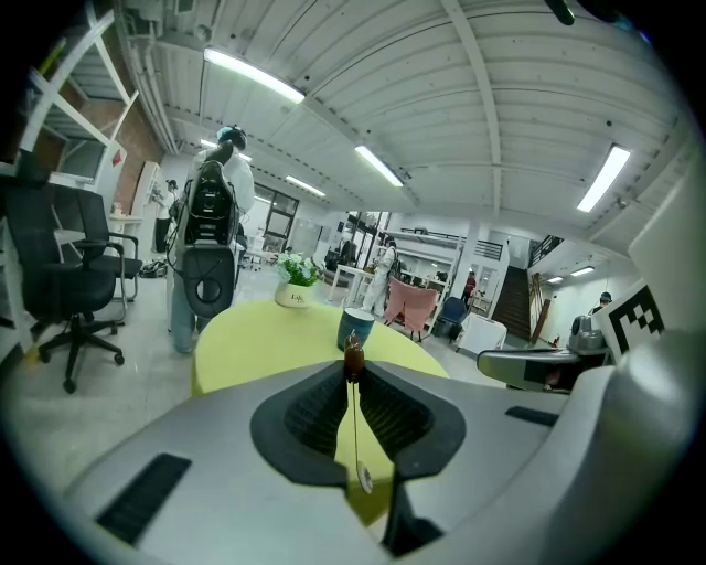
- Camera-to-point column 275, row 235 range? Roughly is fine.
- 4.7 meters
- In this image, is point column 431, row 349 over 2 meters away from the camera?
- Yes
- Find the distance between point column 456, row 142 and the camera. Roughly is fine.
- 1.8 meters
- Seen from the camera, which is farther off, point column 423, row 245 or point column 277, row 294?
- Point column 423, row 245
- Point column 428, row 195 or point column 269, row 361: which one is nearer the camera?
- Point column 269, row 361
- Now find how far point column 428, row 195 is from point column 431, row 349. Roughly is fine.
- 3.4 meters
